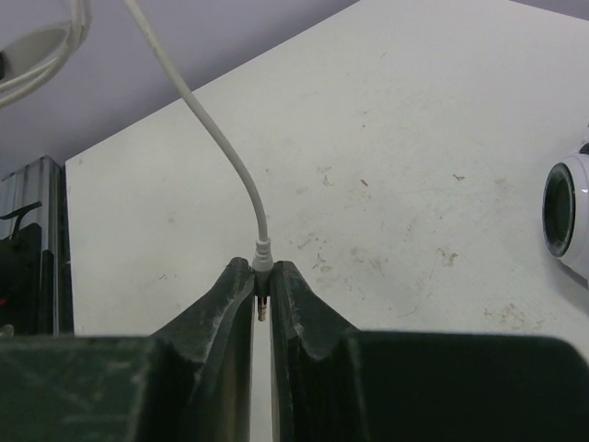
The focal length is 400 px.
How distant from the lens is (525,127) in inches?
16.53

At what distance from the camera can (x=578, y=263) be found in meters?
0.271

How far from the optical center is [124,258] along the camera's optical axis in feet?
1.512

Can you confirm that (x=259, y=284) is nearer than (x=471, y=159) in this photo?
Yes

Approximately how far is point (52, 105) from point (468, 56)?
0.638 m

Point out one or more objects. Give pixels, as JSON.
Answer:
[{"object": "thin white cable", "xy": [210, 127]}]

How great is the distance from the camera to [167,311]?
0.392 metres

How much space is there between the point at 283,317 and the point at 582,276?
0.307 metres

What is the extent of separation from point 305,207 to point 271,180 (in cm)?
7.0

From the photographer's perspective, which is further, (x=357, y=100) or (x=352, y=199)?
(x=357, y=100)

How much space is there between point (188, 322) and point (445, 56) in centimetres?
56.2

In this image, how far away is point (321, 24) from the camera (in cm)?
71.1

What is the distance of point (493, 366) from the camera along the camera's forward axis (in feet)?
0.110

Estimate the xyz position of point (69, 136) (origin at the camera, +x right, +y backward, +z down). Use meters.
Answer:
(-0.399, -0.680, -0.149)

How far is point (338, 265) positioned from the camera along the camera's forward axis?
37.4 cm

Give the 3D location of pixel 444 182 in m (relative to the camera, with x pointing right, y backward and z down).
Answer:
(0.147, -0.403, -0.038)

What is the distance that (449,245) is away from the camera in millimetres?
356

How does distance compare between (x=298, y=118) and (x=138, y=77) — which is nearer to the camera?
(x=298, y=118)
